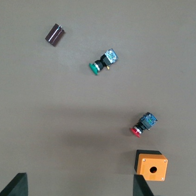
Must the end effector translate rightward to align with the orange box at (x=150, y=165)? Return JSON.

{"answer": true}

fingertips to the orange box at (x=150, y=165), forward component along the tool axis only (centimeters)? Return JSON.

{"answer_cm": 35}

